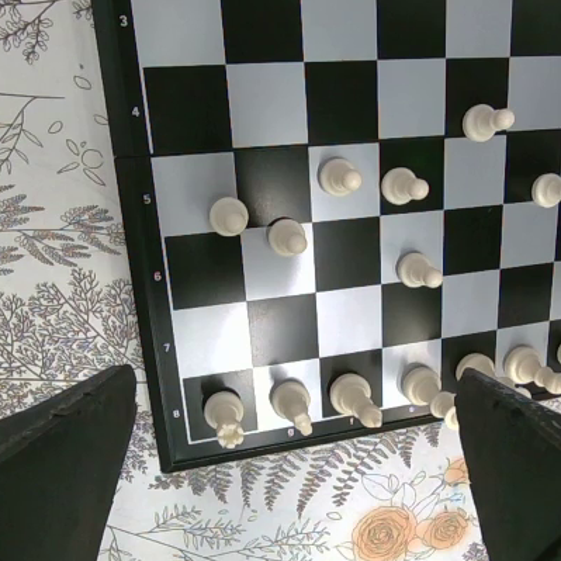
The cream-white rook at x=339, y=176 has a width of 1.6 cm.
